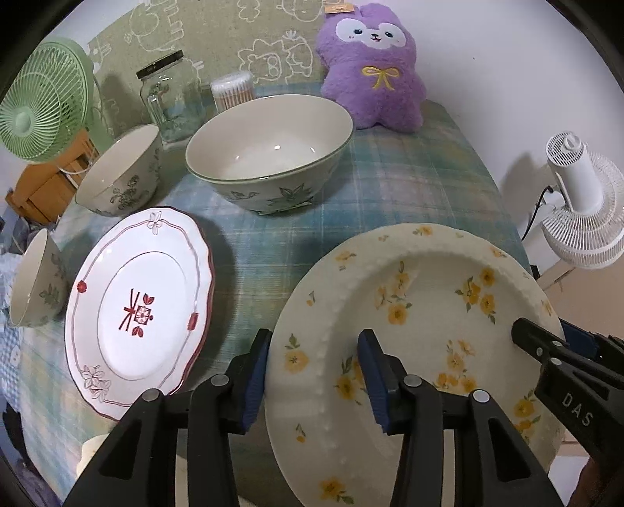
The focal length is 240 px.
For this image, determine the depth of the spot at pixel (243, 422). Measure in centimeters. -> It's 6.2 centimeters away.
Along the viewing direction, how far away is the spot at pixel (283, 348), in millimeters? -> Its depth is about 101 millimeters.
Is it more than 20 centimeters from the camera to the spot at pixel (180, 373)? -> no
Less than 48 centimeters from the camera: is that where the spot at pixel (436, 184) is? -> yes
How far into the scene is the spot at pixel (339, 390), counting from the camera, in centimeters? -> About 10.0 centimeters from the camera.
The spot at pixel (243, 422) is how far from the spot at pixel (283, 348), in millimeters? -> Straight line: 42 millimeters.
